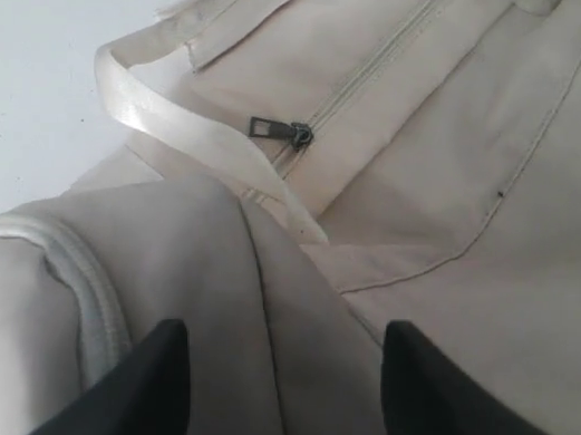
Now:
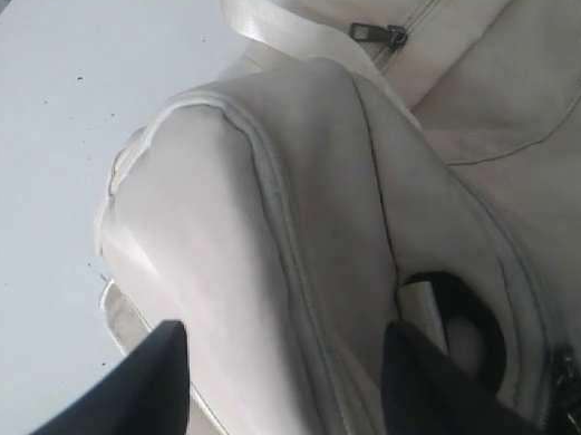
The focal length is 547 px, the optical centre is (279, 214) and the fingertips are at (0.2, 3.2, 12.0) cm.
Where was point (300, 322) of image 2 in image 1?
out of view
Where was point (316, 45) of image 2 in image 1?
[207, 142]
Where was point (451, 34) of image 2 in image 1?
[359, 136]
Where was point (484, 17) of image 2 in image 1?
[393, 121]
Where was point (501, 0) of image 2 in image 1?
[410, 105]
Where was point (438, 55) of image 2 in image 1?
[346, 159]
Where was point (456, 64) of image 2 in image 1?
[365, 169]
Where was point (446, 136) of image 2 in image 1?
[356, 252]
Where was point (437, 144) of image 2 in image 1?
[346, 264]
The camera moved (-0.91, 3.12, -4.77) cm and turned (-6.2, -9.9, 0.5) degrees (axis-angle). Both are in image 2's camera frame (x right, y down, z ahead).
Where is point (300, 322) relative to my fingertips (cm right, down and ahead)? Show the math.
Match in image 1: out of view, so can't triangulate
Depth by eye ≈ 15.5 cm
Right of the camera = (x − centre x) × depth / focal length = (300 − 279) × 15.5 / 547 = 0.6 cm
Down from the camera = (y − centre y) × depth / focal length = (322 − 214) × 15.5 / 547 = 3.1 cm
Offset = (right, down, depth) − fingertips = (0.6, 3.1, 15.5) − (0.2, 3.2, 12.0) = (0.4, -0.1, 3.5) cm
Would the fingertips close on that exact spot? no
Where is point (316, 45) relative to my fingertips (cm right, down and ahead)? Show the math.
Match in image 1: (207, 142)
Lens distortion: small
With the camera's turn undone = (207, 142) rotated by (6.2, 9.9, -0.5) degrees = (301, 82)
Shift in y = 82 − 45 = 37 px
Pixels from centre = 82 − 214 = -132 px
Depth = (focal length × move down − pixels from centre × move ahead) / shift = (547 × 3.12 − (-132) × (-4.77)) / 37 = (1706.64 − 629.64) / 37 = 1077 / 37 = 29.1 cm
Right of the camera = (x − centre x) × depth / focal length = (316 − 279) × 29.1 / 547 = 2.0 cm
Down from the camera = (y − centre y) × depth / focal length = (45 − 214) × 29.1 / 547 = -9.0 cm
Offset = (right, down, depth) − fingertips = (2.0, -9.0, 29.1) − (0.2, 3.2, 12.0) = (1.8, -12.2, 17.1) cm
Would the fingertips close on that exact spot? no
